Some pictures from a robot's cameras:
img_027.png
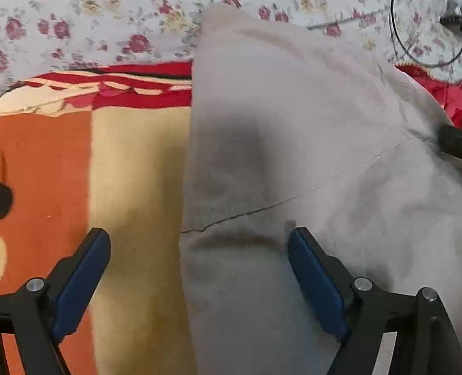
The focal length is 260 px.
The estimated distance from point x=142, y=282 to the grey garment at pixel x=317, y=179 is twelve centimetres.
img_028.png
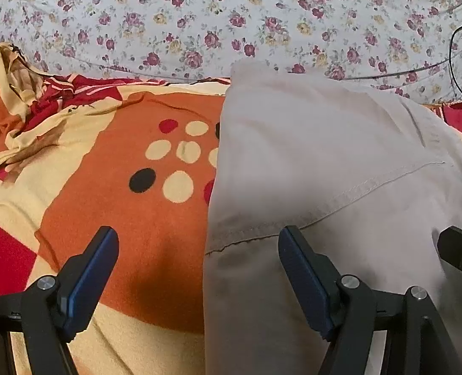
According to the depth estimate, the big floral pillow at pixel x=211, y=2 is thirty-eight centimetres from the camera.
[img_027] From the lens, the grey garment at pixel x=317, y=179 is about fourteen centimetres away.
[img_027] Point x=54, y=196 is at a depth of seventeen centimetres.
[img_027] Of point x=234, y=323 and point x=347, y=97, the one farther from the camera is point x=347, y=97.
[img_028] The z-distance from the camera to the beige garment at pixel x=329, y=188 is fifteen centimetres.
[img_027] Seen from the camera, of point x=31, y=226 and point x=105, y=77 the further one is point x=105, y=77.
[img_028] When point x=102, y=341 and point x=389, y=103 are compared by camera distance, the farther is point x=389, y=103.
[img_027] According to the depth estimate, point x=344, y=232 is thirteen centimetres from the camera.
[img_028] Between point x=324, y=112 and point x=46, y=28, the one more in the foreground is point x=324, y=112.
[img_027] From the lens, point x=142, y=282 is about fourteen centimetres away.
